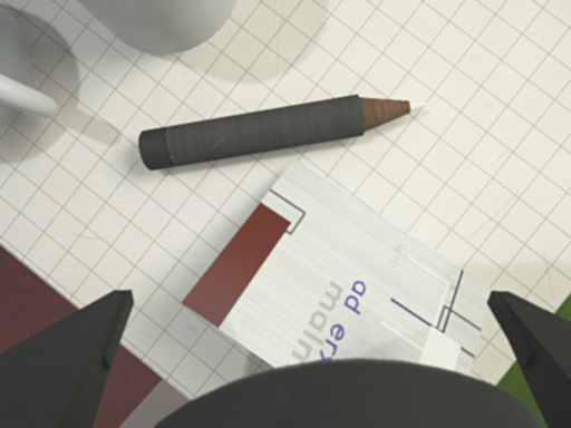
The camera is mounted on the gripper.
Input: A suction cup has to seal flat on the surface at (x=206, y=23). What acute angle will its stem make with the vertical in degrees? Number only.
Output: 90
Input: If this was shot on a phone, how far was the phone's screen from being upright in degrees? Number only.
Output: 87
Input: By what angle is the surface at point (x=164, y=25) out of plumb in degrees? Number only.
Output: 0
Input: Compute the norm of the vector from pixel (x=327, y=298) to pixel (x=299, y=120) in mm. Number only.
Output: 77
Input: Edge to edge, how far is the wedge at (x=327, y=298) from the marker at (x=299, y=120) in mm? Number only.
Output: 7
